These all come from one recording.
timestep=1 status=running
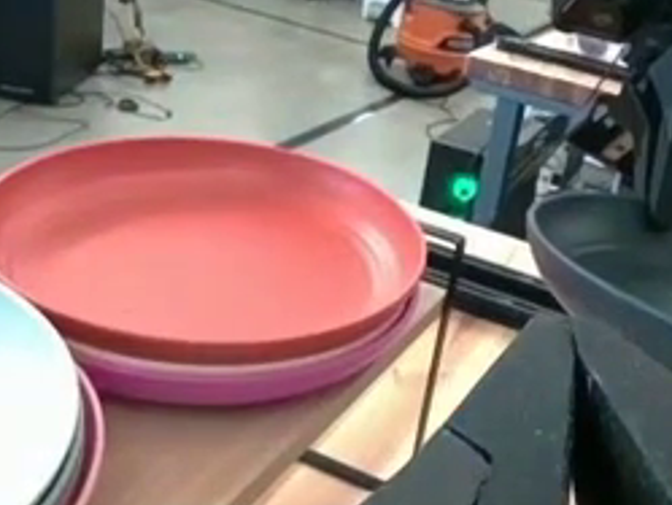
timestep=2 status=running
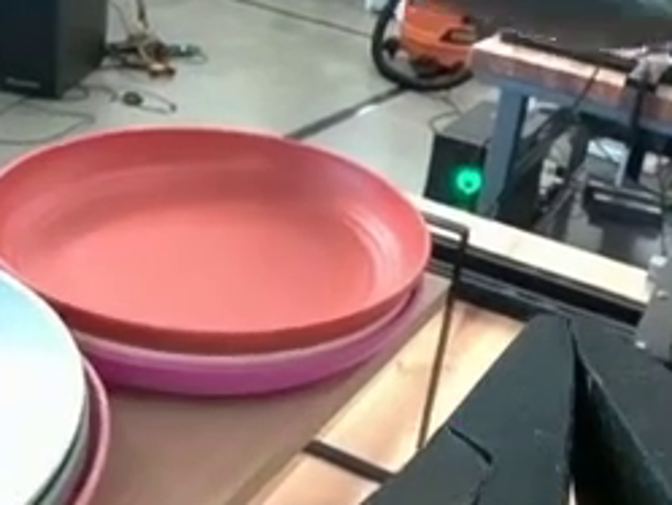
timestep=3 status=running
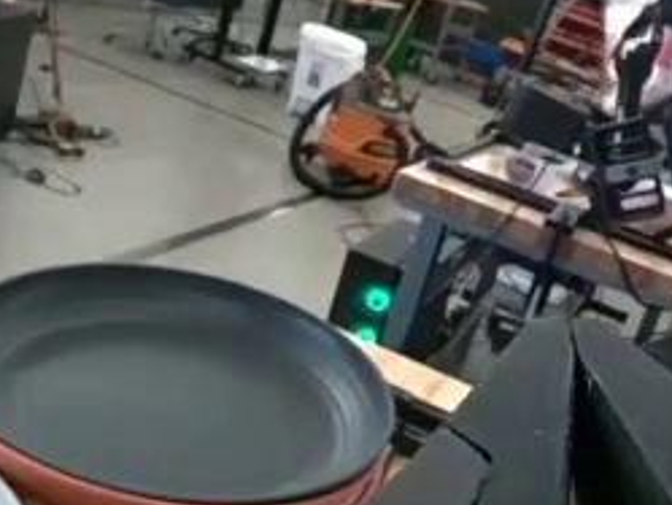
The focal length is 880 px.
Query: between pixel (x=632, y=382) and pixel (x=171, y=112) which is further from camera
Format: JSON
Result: {"result": "pixel (x=171, y=112)"}
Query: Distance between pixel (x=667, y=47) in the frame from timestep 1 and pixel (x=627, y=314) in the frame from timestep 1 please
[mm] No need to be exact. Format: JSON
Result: {"result_mm": 203}
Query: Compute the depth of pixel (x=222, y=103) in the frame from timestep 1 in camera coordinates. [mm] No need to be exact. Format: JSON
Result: {"result_mm": 3774}
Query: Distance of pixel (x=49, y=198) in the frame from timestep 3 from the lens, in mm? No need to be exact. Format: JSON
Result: {"result_mm": 3462}
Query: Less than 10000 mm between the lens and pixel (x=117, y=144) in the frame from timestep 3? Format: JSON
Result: {"result": true}
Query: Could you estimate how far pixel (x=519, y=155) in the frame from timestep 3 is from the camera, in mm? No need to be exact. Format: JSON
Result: {"result_mm": 2113}
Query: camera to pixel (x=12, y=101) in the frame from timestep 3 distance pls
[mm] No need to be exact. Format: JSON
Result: {"result_mm": 3827}
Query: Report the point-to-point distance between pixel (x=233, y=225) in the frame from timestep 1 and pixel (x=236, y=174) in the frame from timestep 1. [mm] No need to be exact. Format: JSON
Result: {"result_mm": 36}
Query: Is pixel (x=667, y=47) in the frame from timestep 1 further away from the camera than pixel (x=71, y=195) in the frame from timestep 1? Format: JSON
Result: {"result": false}
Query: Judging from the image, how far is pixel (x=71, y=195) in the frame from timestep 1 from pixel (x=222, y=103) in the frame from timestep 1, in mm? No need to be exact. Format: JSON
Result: {"result_mm": 3393}
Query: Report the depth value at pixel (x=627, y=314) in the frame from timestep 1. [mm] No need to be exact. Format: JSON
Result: {"result_mm": 233}
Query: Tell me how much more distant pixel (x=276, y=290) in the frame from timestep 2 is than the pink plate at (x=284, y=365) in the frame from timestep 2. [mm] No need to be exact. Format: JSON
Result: {"result_mm": 65}
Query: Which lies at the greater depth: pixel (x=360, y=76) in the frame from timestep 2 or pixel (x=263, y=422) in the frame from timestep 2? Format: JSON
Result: {"result": "pixel (x=360, y=76) in the frame from timestep 2"}
